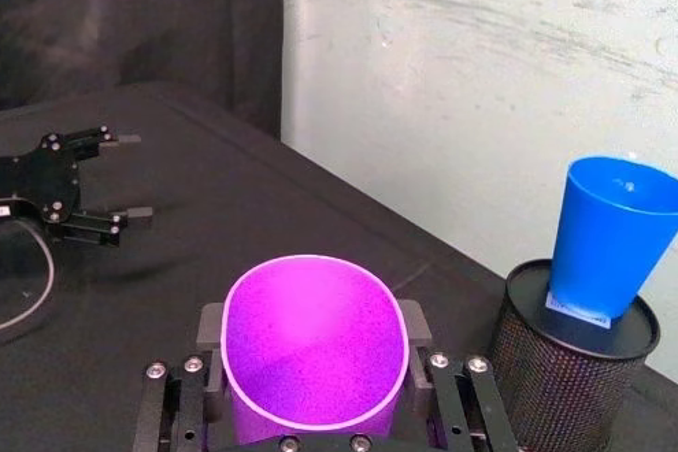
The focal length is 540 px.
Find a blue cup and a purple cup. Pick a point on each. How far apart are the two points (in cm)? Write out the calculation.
Blue cup: at (643, 217), depth ≈ 27.2 cm
Purple cup: at (314, 330), depth ≈ 17.0 cm
Offset in the image plane ≈ 17.7 cm
Depth offset = 27.2 - 17.0 = 10.2 cm
Total distance = √(offset in the image plane² + depth offset²) = √(17.7² + 10.2²) = 20.4 cm
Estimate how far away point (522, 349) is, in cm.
31.7
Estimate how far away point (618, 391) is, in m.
0.303
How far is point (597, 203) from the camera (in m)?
0.282
